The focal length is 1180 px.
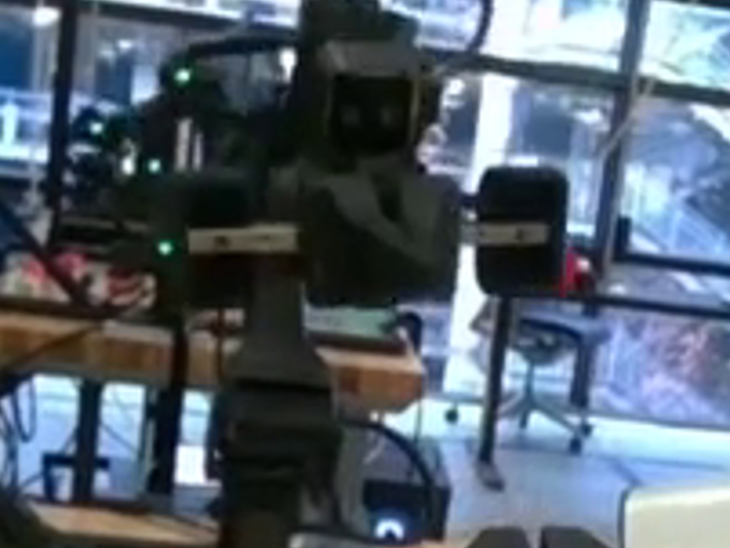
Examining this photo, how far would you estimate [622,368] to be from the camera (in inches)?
173.41

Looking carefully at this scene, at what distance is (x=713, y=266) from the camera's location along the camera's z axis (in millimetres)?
4400

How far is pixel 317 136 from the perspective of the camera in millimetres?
567

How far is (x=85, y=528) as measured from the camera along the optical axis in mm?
845

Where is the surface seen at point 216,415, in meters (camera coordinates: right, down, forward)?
(-0.094, 0.092, 0.761)

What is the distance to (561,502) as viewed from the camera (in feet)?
11.402

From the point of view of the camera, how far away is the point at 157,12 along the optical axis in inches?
168.45

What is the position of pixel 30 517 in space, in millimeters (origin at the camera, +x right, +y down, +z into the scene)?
(-215, 158, 769)

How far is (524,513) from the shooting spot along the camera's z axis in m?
3.354

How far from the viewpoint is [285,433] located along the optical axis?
73.6 centimetres

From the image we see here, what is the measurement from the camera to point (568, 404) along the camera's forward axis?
433.7 cm

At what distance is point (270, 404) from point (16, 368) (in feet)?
3.743

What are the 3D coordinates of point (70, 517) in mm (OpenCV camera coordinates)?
(-218, 182, 883)
